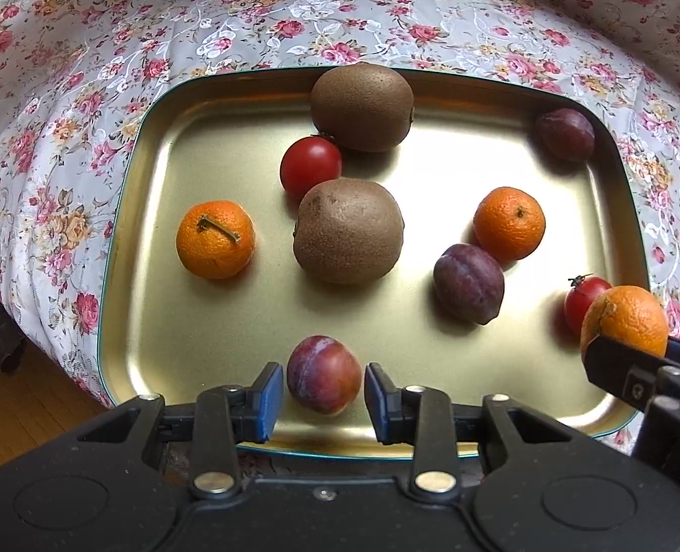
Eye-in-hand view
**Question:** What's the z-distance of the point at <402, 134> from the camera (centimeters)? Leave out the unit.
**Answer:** 20.3

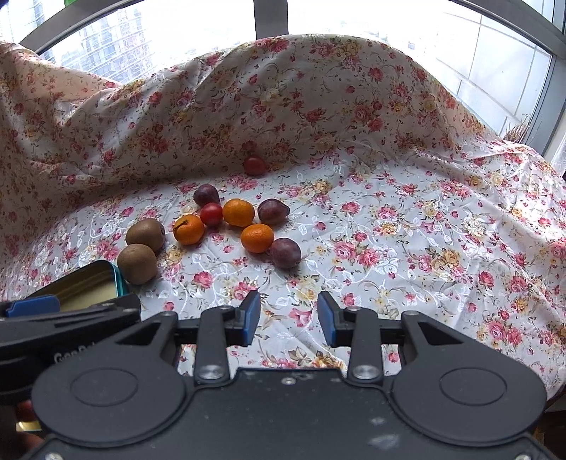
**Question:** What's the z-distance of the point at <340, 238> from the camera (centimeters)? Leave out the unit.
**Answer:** 34.8

